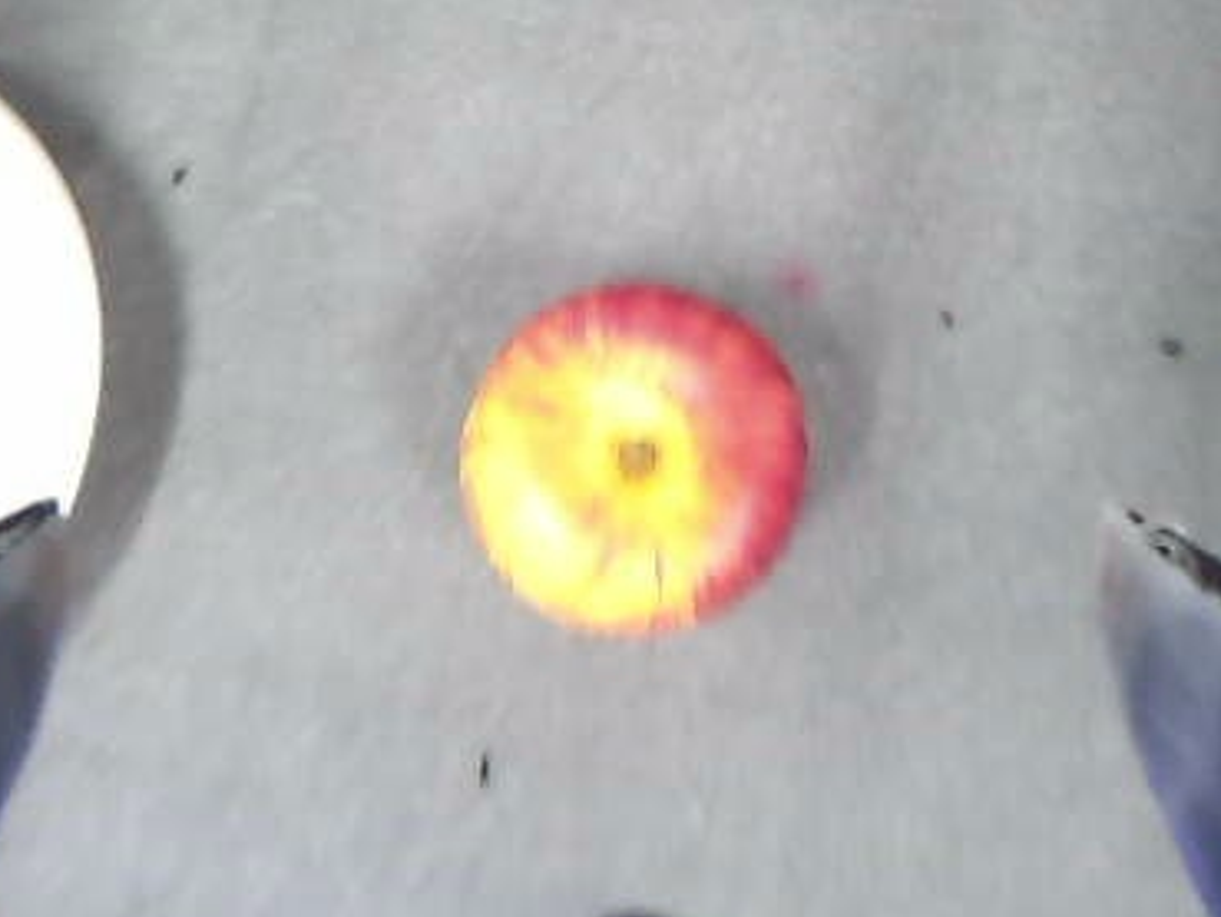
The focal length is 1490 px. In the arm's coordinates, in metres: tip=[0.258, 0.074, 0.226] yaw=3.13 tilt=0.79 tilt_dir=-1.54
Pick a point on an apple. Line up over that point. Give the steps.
Apple: pixel (633, 441)
Where the gripper would land: (650, 764)
Error right in the picture ≈ -0.003 m
Error up in the picture ≈ 0.055 m
Picture right, in the arm's axes = (cos(yaw), sin(yaw)) = (cos(3.13), sin(3.13)) = (-1.000, 0.012)
Picture up, in the arm's axes = (-sin(yaw), cos(yaw)) = (-0.012, -1.000)
Move = error right × picture right + error up × picture up = -0.003 × (-1.000, 0.012) + 0.055 × (-0.012, -1.000) = (0.002, -0.055) m
Target = tip + move = (0.258, 0.074) + (0.002, -0.055) = (0.260, 0.019) m
Length of the move = √(0.002² + (-0.055)²) = 0.055 m
Lined up before the move (within 0.02 m)? 0.055 ≥ 0.02, so no
